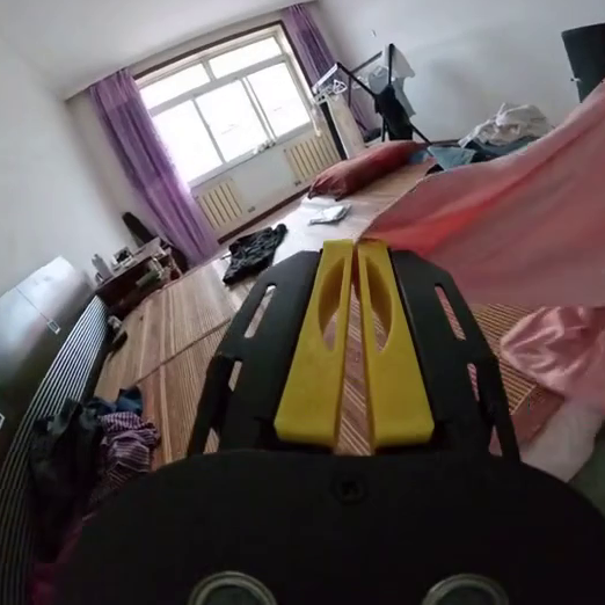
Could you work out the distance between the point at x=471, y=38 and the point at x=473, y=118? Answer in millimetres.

Approximately 1149 millimetres.

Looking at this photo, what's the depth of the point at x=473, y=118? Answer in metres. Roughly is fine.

It's 3.69 metres away.

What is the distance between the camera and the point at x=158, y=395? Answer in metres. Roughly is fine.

Around 1.44 metres.

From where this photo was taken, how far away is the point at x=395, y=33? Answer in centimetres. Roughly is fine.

Roughly 375 centimetres.

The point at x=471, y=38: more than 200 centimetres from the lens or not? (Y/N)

Y

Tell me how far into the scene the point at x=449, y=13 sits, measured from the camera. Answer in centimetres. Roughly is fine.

It's roughly 284 centimetres from the lens.

